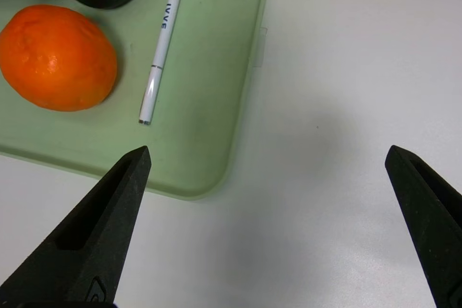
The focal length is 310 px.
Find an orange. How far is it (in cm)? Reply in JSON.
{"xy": [56, 56], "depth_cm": 20.0}
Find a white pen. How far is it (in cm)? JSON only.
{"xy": [148, 104], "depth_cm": 24.8}
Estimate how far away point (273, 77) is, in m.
0.24
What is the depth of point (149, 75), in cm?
24.9
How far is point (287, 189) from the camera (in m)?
0.23
